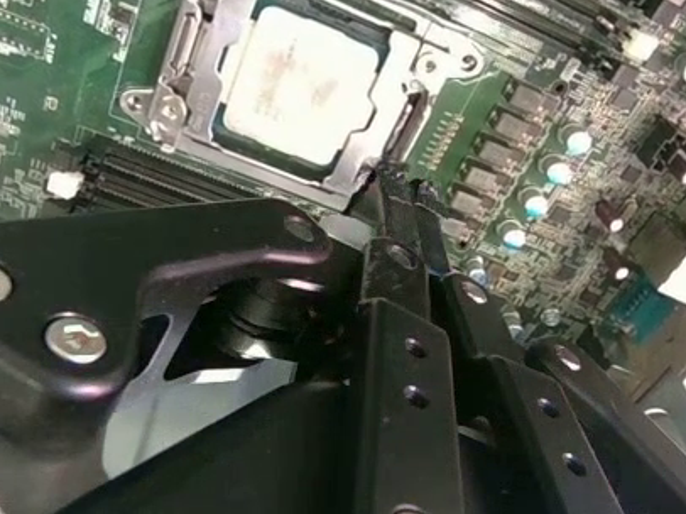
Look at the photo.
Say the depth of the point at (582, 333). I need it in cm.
27.4 cm.
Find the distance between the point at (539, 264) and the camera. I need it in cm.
25.6 cm.
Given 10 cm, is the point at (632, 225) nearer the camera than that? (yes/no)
No.
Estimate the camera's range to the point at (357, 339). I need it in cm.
9.5 cm.
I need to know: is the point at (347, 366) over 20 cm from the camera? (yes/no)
No.
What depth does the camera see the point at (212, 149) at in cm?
22.7 cm.
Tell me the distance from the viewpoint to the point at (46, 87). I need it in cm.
21.7 cm.
